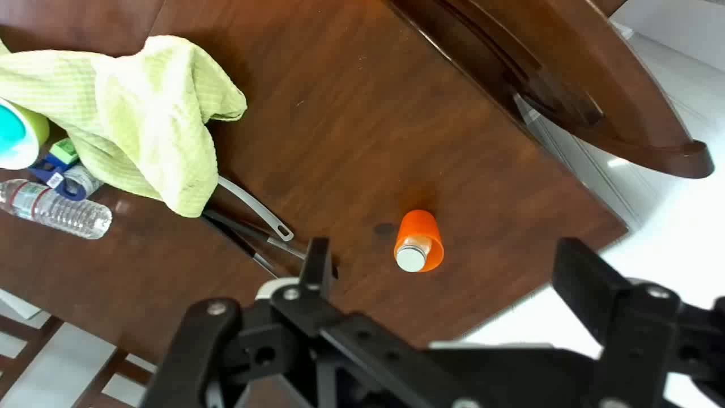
**Question:** Of the two, point column 171, row 229 and point column 469, row 161, which one is farther back? Reply in plain English.
**Answer:** Point column 171, row 229 is further away.

**Question:** Work out how far point column 516, row 124 is from the camera's viewpoint. (Unit: inches) Reply in plain English.
**Answer:** Depth: 24.6 in.

**Question:** Between point column 176, row 34 and point column 603, row 189, what's closest to the camera? Reply in plain English.
**Answer:** Should be point column 176, row 34.

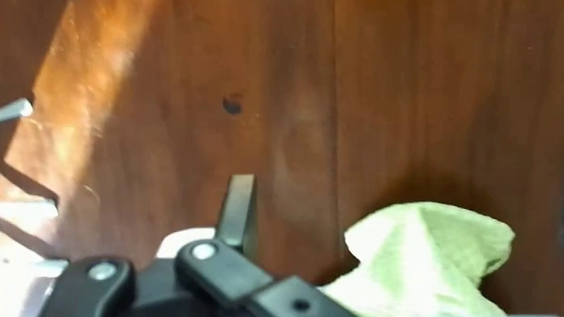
**Question:** Work out how far point column 420, row 63 is from the camera's viewpoint. (Unit: inches) Reply in plain English.
**Answer:** Depth: 19.7 in.

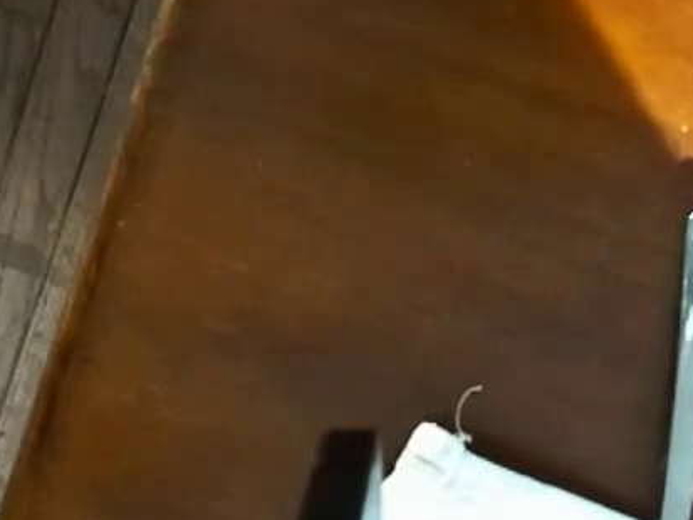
**Question:** Work out how far point column 294, row 348 is from the camera's viewpoint. (Unit: inches) Reply in plain English.
**Answer:** Depth: 10.2 in.

